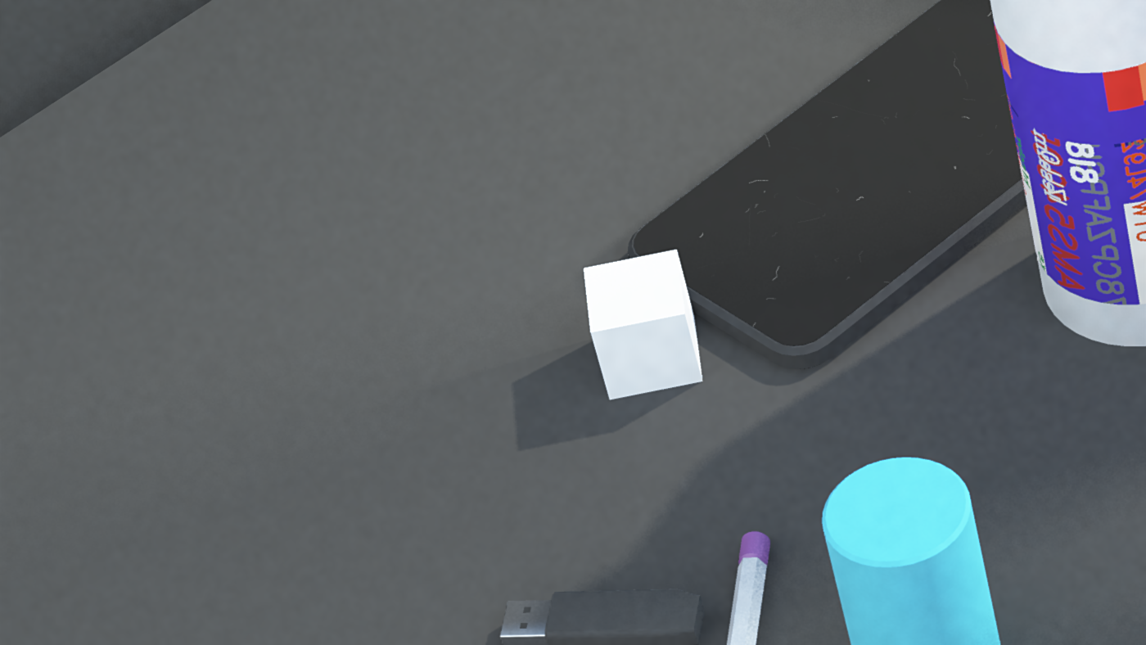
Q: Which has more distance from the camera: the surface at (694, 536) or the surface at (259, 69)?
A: surface at (259, 69)
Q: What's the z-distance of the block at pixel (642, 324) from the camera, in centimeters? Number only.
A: 113.5
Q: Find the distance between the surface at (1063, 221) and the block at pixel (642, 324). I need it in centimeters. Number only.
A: 11.3
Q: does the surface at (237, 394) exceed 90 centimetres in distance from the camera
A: yep
